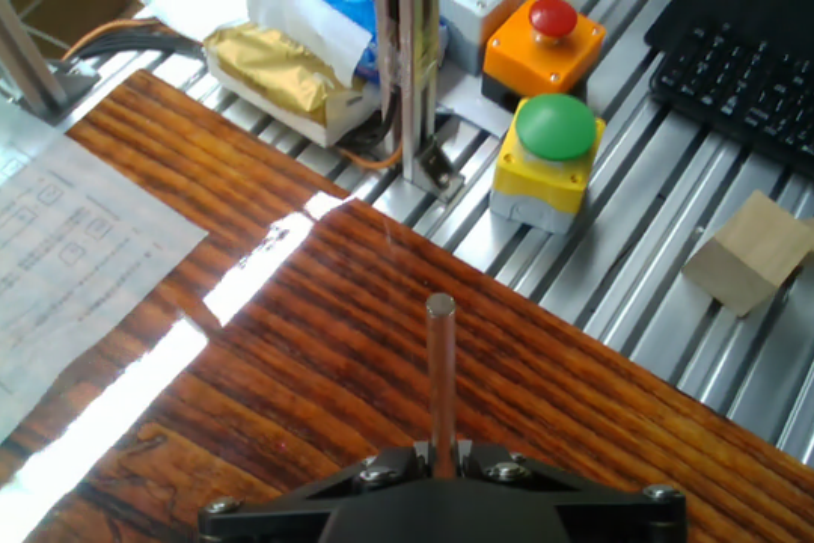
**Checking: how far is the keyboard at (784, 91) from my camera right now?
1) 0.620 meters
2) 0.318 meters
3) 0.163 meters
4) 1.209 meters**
1

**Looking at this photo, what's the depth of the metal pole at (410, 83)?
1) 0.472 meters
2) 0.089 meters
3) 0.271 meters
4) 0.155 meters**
1

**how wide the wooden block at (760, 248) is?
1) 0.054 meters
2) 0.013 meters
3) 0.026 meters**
1

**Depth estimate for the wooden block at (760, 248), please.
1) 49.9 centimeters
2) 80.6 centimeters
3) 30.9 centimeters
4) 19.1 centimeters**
1

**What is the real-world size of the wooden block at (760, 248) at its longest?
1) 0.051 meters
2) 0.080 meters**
2

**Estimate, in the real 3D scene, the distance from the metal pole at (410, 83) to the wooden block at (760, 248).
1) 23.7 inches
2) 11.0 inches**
2

